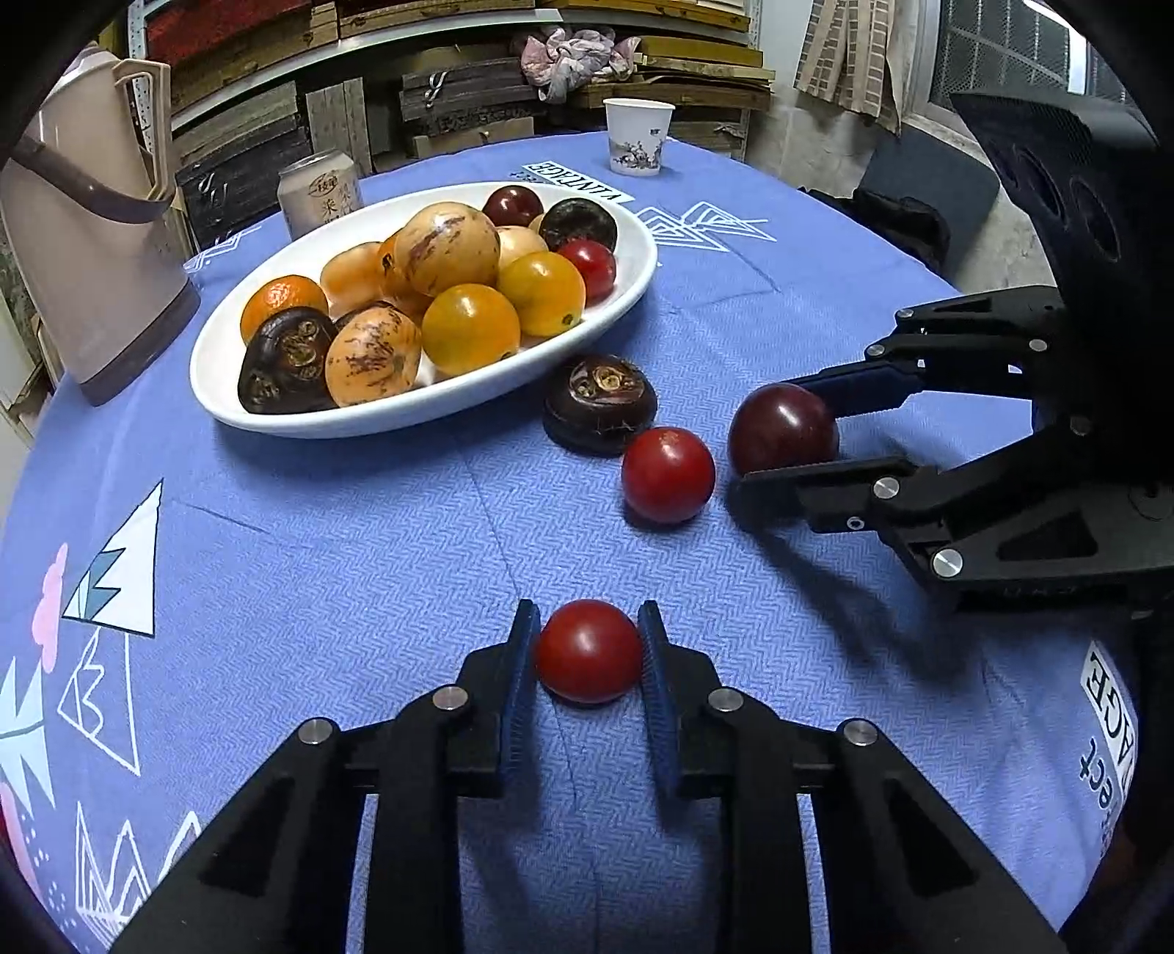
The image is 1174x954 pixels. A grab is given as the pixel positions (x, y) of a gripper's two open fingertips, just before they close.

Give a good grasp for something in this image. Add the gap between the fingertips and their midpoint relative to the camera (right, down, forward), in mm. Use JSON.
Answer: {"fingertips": [[663, 420], [670, 586]], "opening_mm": 65, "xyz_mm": [26, -2, 147]}

